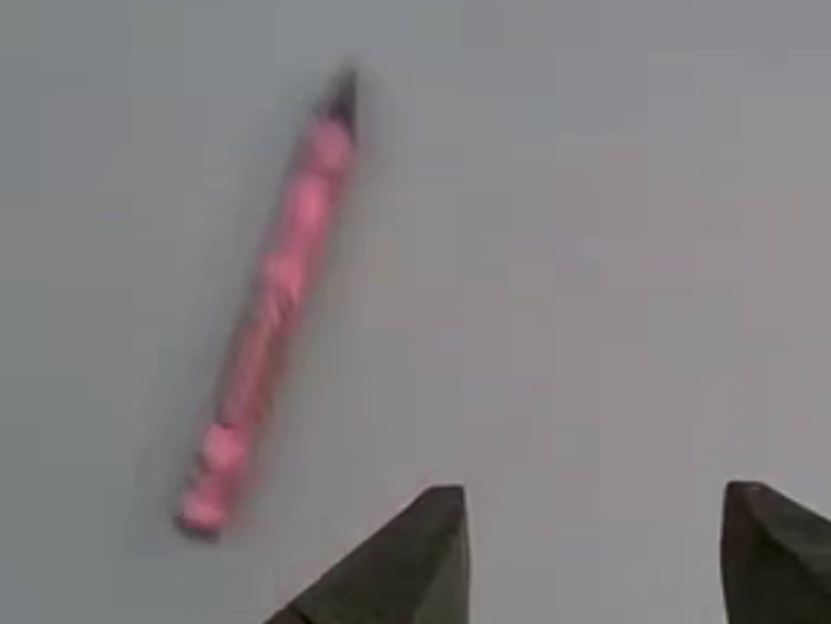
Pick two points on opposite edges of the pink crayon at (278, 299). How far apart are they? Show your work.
Real span: about 9.2 cm
Opposite edges: (199, 532), (355, 74)
Apparent span = sqrt((355 - 199)^2 + (532 - 74)^2) = 484 px
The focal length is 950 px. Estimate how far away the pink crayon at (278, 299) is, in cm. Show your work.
Distance from the camera = focal length * real span / apparent span = 950 * 9.2 / 484 = 18.1 cm
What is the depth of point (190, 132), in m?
0.172
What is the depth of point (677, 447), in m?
0.214
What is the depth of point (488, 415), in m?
0.196
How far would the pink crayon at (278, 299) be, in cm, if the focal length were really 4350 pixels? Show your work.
Distance from the camera = focal length * real span / apparent span = 4350 * 9.2 / 484 = 82.7 cm
